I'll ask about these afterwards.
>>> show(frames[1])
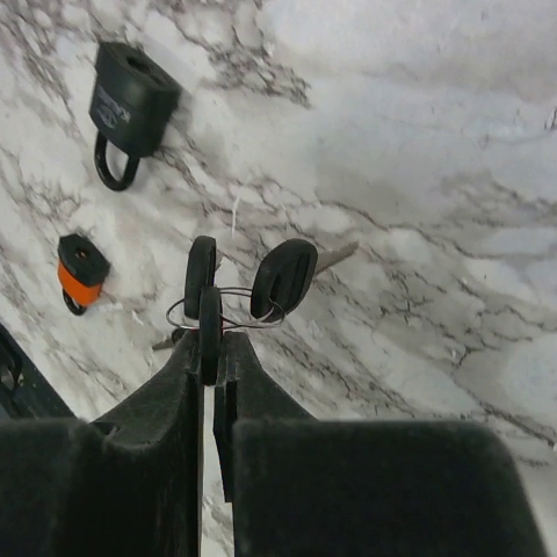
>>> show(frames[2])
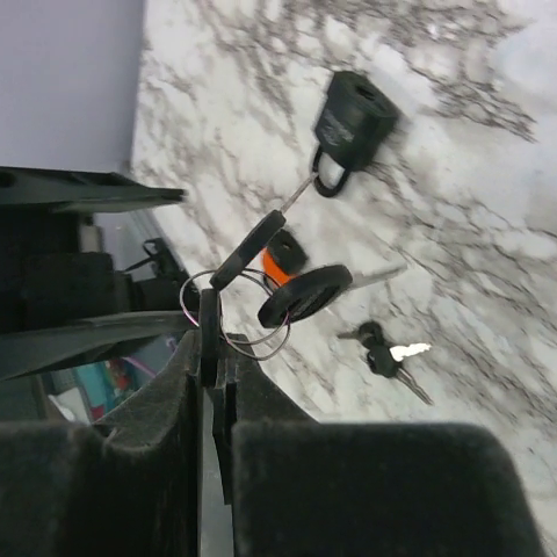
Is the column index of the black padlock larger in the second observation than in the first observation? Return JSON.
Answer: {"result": "yes"}
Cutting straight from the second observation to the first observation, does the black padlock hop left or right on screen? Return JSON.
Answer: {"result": "left"}
